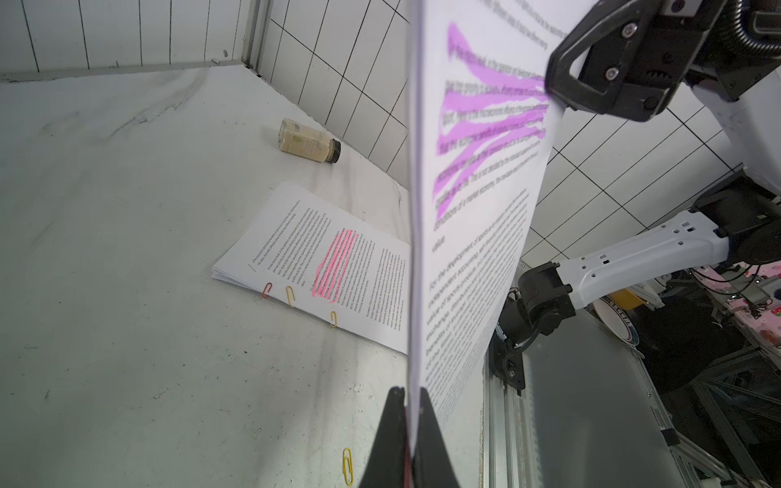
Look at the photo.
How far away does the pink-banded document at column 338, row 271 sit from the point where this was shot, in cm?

40.3 centimetres.

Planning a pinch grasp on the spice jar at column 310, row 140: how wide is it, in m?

0.053 metres.

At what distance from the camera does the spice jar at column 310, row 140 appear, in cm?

50.7 centimetres.

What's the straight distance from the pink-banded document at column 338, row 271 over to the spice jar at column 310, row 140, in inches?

10.0 inches.

